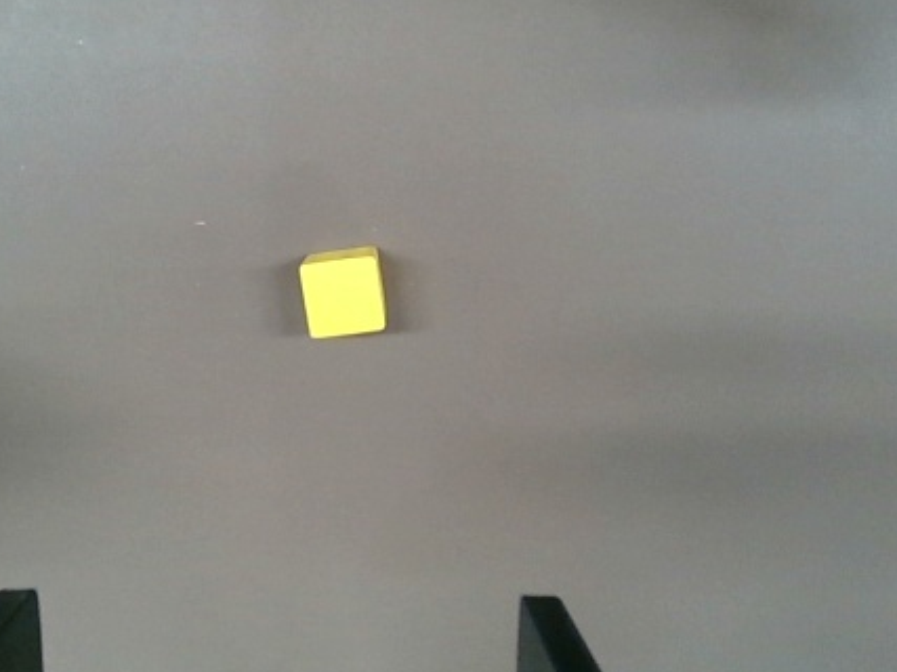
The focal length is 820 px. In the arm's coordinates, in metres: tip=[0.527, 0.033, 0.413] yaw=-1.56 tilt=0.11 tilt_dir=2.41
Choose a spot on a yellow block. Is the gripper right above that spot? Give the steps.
Yellow block: at (343, 280)
Spot straight below the gripper: (362, 298)
Offset right in the picture: about -0.012 m
Offset up in the picture: about 0.012 m
Picture right, in the arm's axes = (cos(yaw), sin(yaw)) = (cos(-1.56), sin(-1.56)) = (0.011, -1.000)
Picture up, in the arm's axes = (-sin(yaw), cos(yaw)) = (1.000, 0.011)
Move = offset right * picture right + offset up * picture up = -0.012 * (0.011, -1.000) + 0.012 * (1.000, 0.011) = (0.012, 0.012) m
Goal = tip + move = (0.527, 0.033) + (0.012, 0.012) = (0.539, 0.045) m
Length of the move = sqrt(0.012^2 + 0.012^2) = 0.017 m
Lined up (within 0.02 m)? 0.017 < 0.02, so yes
